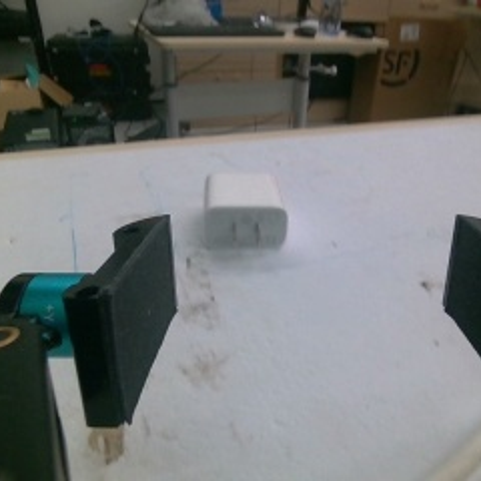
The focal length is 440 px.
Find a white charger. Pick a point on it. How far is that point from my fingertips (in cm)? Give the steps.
Where the fingertips would meet: at (309, 269), depth ~ 11.4 cm
White charger: at (245, 205), depth ~ 23.7 cm
Forward = object depth - fingertip depth = 23.7 - 11.4 = 12.3 cm
Right of the fingertips ~ -2.5 cm
Down from the fingertips ~ -2.6 cm
Total distance = sqrt(forward**2 + right**2 + down**2) = sqrt(12.3**2 + (-2.5)**2 + (-2.6)**2) = 12.8 cm
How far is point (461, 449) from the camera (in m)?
0.142
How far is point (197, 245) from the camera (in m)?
0.254
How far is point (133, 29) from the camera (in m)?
2.632
